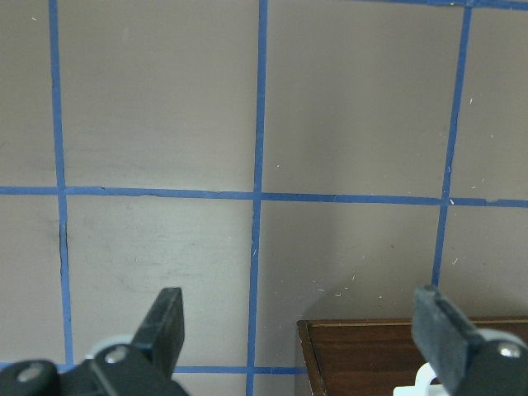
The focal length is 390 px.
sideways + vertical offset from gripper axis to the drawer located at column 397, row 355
right 4.8 inches; down 7.4 inches
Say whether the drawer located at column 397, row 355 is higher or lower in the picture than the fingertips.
lower
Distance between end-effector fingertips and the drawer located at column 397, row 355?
about 12.8 inches
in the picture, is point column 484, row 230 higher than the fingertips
yes
